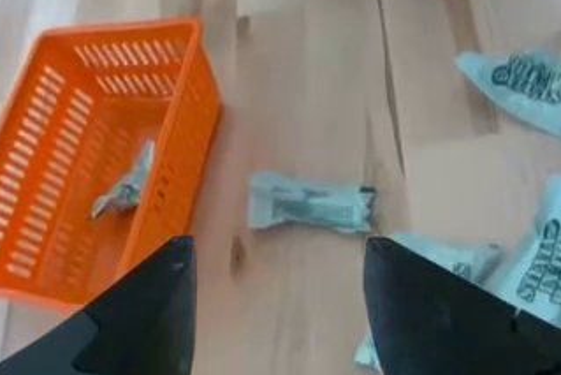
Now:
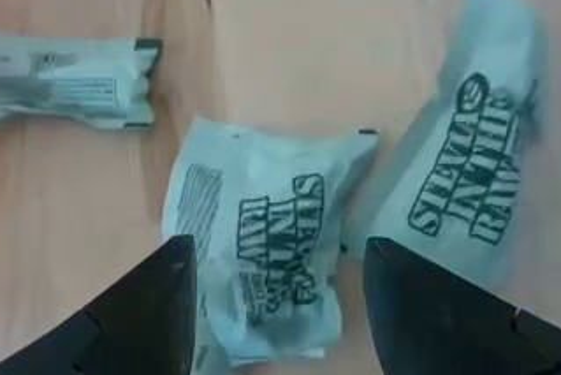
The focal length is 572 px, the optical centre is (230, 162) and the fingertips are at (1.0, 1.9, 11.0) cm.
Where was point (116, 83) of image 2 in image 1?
[353, 209]
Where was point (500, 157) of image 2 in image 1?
out of view
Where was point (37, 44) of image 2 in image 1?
[304, 184]
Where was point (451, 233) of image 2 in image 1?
[540, 300]
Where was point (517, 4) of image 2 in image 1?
out of view
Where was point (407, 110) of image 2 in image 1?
[516, 237]
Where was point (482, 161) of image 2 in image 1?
[557, 263]
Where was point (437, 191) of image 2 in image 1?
[532, 278]
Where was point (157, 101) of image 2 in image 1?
[372, 221]
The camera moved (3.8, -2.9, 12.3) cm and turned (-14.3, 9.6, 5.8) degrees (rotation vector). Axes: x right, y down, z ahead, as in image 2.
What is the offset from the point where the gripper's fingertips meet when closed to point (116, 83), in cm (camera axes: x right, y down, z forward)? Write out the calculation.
In image 1: (353, 209)
Lens distortion: small
Corrected for the turn = (353, 209) rotated by (14.3, -9.6, -5.8) degrees = (253, 58)
Disparity in x = 253 - 116 = 137 px
Pixels from centre = 253 - 230 = 23 px
Depth = (focal length × move right - pixels from centre × move ahead) / disparity = (572 × 3.8 - 23 × 12.3) / 137 = (2173.6 - 282.9) / 137 = 1890.7 / 137 = 13.8 cm
Right of the camera = (x - centre x) × depth / focal length = (116 - 230) × 13.8 / 572 = -2.8 cm
Down from the camera = (y - centre y) × depth / focal length = (83 - 162) × 13.8 / 572 = -1.9 cm
From the fingertips = (right, down, depth) - fingertips = (-2.8, -1.9, 13.8) - (1.0, 1.9, 11.0) = (-3.8, -3.8, 2.8) cm
If I closed now, would that point be between the fingertips? no
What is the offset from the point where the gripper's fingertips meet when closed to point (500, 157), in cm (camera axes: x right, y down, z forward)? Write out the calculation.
In image 1: out of view, so can't triangulate
Estimated depth ≈ 10.7 cm
Right of the camera = (x - centre x) × depth / focal length = (500 - 230) × 10.7 / 572 = 5.1 cm
Down from the camera = (y - centre y) × depth / focal length = (157 - 162) × 10.7 / 572 = -0.1 cm
From the fingertips = (right, down, depth) - fingertips = (5.1, -0.1, 10.7) - (1.0, 1.9, 11.0) = (4.1, -2.0, -0.3) cm
If I closed now, would that point be between the fingertips? no
